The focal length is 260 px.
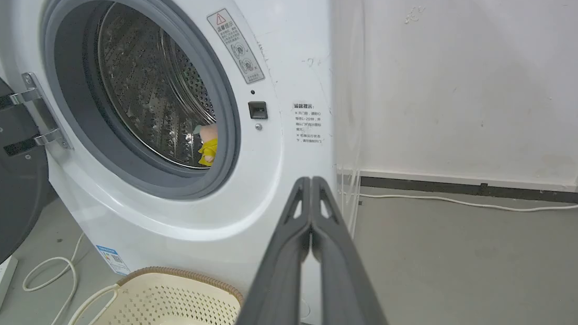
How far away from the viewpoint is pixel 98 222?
566 millimetres

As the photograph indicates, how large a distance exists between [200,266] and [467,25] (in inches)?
32.72

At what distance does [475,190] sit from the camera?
0.778m

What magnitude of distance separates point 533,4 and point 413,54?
27.3 cm

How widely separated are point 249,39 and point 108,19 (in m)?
0.297

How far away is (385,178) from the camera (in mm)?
875

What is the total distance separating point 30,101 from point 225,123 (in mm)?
374

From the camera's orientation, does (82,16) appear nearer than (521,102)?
Yes

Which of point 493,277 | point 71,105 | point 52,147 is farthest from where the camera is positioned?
point 493,277

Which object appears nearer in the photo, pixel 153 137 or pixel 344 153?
pixel 344 153

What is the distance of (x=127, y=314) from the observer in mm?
529

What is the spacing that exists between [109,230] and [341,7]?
627 mm

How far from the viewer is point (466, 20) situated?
0.596 metres

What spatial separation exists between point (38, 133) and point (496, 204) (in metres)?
1.136

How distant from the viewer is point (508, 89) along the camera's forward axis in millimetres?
632

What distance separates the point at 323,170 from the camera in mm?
309

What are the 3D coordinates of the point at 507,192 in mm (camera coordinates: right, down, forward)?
(682, 93, 744)

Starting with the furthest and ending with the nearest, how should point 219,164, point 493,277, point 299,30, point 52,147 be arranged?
1. point 493,277
2. point 52,147
3. point 219,164
4. point 299,30

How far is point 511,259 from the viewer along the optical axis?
593 mm

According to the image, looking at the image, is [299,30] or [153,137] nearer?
[299,30]

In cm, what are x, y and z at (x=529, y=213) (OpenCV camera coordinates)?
(71.2, 15.2, 69.7)

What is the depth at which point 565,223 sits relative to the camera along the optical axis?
0.647 m

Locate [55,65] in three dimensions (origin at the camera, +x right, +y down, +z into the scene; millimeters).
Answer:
(-354, -147, 397)
